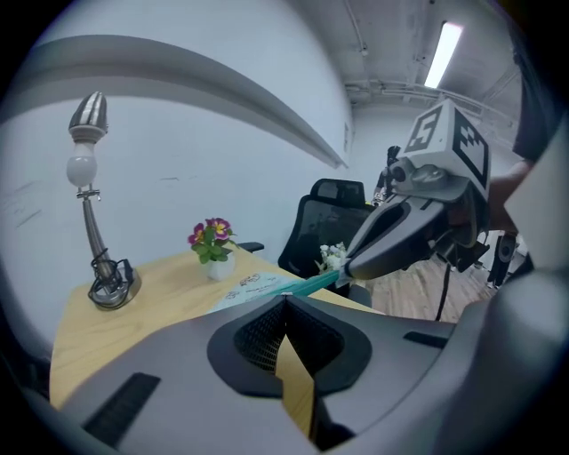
Point 185,180 is at a depth of 0.499 metres.
Looking at point 323,218 and point 261,270, the camera sits closer to point 261,270.
The distance between the lens and point 336,166 is 2.349 metres.
Point 254,152 sits 0.784 metres from the camera.
In camera coordinates, point 220,137 has a depth of 0.572 metres.
Along the camera's viewing axis, point 363,239 is 0.139 metres out.
